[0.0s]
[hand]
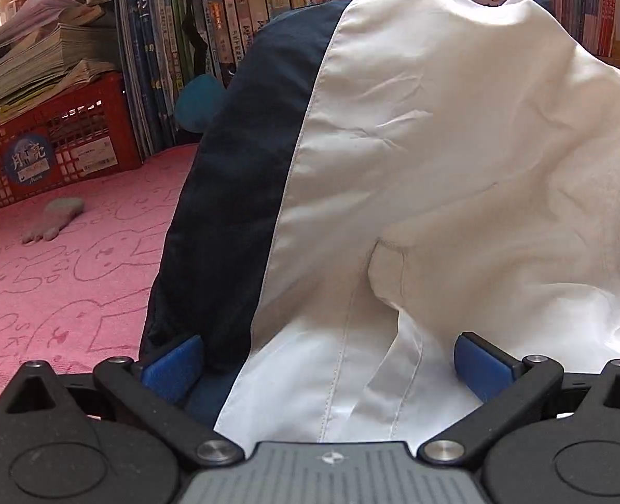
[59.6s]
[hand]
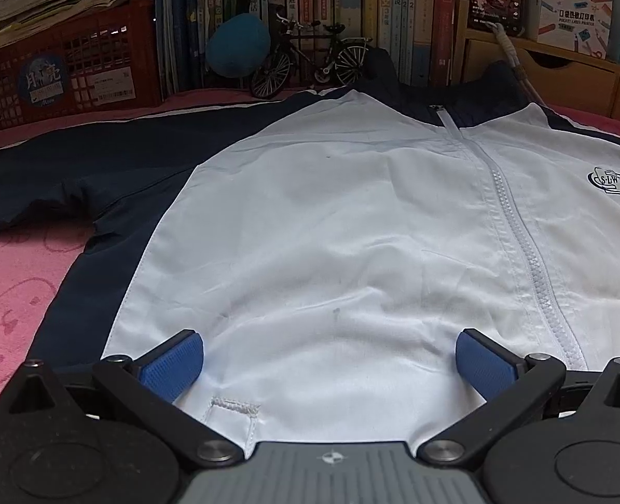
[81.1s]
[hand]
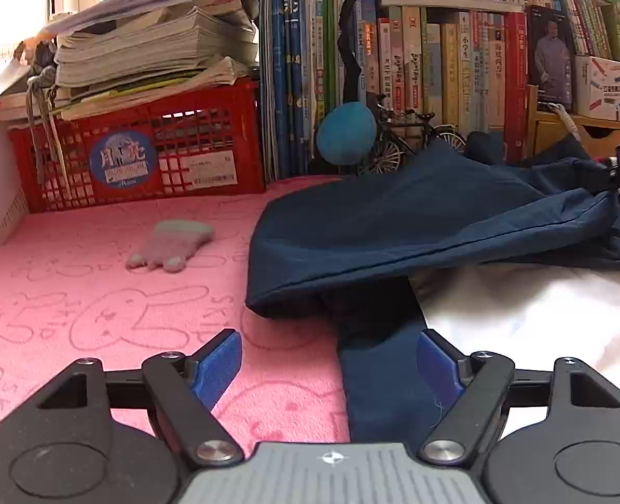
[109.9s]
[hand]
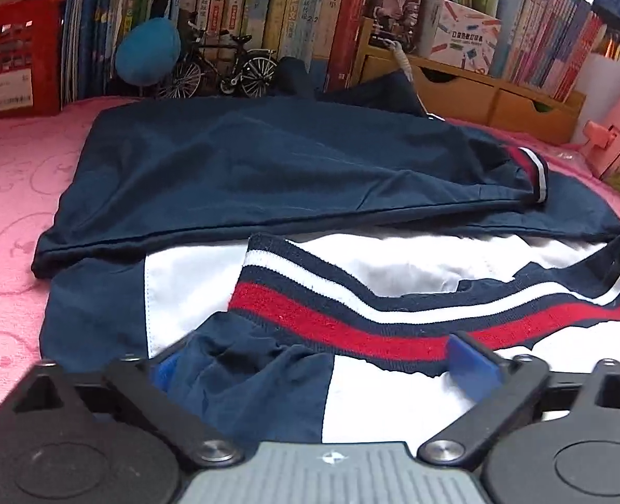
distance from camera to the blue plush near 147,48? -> Roughly 331mm.
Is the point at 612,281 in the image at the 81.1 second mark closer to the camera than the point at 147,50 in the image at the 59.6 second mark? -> Yes.
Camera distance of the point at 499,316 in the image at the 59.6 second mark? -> Roughly 150mm.
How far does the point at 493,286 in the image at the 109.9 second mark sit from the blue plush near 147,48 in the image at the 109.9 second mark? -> Roughly 374mm.
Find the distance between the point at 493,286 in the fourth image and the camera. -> Roughly 197mm.
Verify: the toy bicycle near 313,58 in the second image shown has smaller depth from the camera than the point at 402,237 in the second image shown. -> No.
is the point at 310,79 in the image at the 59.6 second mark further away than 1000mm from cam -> No.
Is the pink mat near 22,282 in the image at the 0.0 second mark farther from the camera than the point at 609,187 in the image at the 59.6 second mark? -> Yes.
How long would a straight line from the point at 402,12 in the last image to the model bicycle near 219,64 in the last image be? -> Roughly 261mm.
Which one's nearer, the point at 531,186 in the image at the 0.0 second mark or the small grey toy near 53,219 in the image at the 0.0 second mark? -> The point at 531,186 in the image at the 0.0 second mark.
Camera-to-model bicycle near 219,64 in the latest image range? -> Roughly 416mm.
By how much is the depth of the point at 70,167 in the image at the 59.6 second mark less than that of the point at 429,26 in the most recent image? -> 191mm.
